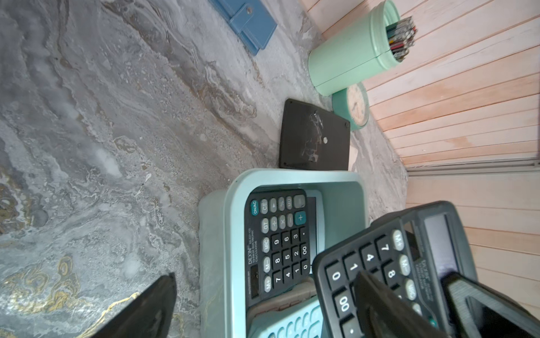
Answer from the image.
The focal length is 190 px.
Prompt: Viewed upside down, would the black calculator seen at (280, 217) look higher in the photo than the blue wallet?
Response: yes

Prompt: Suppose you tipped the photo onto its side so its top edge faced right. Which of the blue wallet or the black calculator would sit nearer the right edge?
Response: the blue wallet

